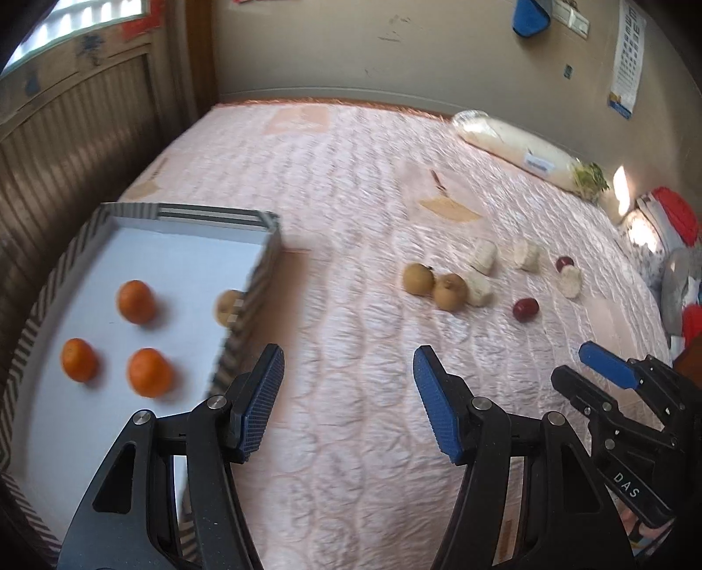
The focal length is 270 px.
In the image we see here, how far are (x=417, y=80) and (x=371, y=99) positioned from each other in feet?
0.461

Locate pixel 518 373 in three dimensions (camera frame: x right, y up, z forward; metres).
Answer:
(0.132, -0.066, 0.171)

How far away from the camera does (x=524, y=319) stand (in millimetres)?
195

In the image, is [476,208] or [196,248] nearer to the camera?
[196,248]

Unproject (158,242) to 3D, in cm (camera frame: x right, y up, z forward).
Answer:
(-18.2, 4.3, 21.2)

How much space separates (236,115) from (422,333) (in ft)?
1.635

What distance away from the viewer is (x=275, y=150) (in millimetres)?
323

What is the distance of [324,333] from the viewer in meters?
0.180

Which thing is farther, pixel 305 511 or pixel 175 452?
pixel 305 511

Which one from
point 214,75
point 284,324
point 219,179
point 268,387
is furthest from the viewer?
point 214,75

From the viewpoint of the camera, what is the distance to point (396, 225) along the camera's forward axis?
0.251 meters

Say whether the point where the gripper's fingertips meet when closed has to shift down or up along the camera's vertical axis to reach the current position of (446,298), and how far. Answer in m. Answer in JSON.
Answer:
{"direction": "up", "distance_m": 0.027}

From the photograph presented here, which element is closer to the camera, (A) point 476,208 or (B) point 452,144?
(A) point 476,208

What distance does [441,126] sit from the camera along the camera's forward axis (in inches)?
17.15

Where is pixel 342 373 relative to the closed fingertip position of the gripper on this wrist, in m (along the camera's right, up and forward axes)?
(-0.003, -0.020, 0.035)

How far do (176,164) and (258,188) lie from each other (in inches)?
6.66

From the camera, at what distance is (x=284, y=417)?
14.5 cm

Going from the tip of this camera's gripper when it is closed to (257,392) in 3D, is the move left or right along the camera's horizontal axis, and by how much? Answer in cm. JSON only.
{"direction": "left", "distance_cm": 3.0}

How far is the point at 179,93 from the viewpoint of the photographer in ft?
1.441

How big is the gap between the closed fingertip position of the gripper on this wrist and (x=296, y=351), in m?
0.053

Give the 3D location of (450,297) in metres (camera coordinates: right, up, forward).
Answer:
(0.074, -0.007, 0.185)

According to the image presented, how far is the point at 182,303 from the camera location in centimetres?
18.0

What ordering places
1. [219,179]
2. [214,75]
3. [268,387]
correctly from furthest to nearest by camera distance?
[214,75]
[219,179]
[268,387]

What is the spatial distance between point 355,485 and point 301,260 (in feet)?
0.549

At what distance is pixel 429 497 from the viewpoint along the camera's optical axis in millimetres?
121

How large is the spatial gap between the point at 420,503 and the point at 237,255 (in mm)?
225

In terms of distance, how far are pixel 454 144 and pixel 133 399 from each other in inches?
20.93
